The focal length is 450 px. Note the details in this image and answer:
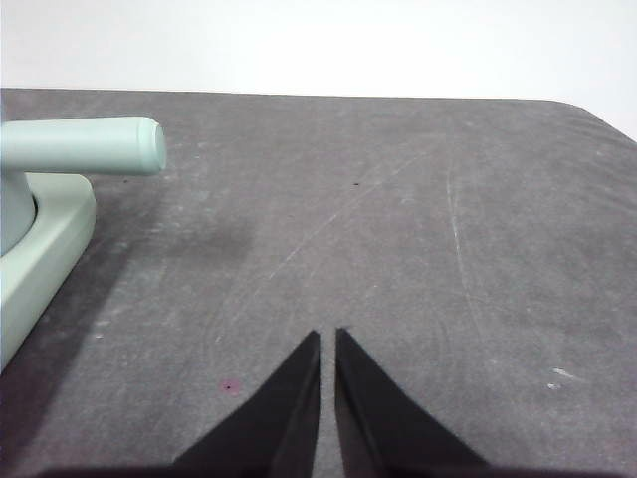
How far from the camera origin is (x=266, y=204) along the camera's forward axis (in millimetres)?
409

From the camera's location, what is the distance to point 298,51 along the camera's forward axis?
0.649 meters

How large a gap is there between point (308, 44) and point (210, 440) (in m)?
0.650

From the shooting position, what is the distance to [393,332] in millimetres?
286

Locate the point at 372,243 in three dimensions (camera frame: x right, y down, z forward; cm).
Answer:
(3.8, 0.5, 36.5)

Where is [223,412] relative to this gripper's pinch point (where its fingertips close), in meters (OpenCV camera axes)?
(-0.054, 0.061, 0.110)

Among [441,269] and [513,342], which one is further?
[441,269]

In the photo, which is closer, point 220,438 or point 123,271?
point 220,438

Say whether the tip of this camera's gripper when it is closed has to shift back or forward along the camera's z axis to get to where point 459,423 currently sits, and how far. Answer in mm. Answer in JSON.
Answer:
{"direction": "forward", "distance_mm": 111}

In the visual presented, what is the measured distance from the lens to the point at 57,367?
0.251 metres

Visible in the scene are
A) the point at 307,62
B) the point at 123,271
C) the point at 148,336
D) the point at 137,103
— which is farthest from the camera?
the point at 307,62

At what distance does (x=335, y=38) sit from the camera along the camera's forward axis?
641mm

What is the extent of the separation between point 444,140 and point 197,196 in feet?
1.016

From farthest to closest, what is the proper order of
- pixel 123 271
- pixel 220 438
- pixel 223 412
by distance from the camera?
1. pixel 123 271
2. pixel 223 412
3. pixel 220 438

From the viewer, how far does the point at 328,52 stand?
65.0 centimetres

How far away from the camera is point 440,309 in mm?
305

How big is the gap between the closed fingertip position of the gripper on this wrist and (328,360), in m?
0.148

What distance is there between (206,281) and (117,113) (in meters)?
0.374

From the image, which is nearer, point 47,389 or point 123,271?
point 47,389

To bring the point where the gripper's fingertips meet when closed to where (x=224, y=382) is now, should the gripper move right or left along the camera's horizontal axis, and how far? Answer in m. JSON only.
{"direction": "left", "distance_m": 0.057}

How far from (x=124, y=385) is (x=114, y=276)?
0.325 feet

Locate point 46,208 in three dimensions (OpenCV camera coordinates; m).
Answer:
(-0.174, -0.018, 0.280)

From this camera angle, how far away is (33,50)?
2.070 ft

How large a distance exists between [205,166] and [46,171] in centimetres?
23.3

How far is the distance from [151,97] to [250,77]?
0.143 meters

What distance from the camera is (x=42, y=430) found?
22.0 cm

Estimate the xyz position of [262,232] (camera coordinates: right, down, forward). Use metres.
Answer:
(-0.053, -0.004, 0.372)
